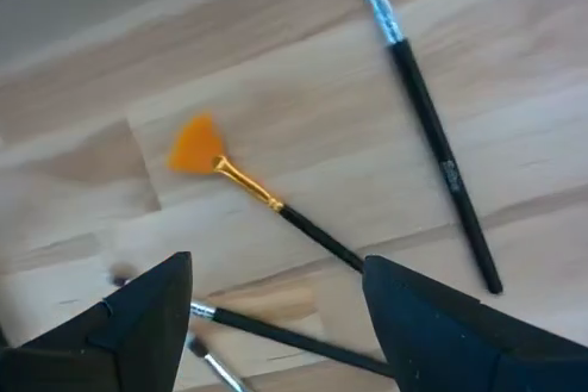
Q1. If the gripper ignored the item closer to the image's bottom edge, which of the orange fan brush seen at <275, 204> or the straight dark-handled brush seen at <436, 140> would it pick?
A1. the straight dark-handled brush

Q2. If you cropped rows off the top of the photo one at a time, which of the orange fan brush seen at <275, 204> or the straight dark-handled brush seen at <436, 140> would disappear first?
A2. the straight dark-handled brush

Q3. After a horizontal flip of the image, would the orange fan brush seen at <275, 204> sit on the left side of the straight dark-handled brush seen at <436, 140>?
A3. no

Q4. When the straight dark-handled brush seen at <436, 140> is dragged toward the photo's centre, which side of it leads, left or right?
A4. left

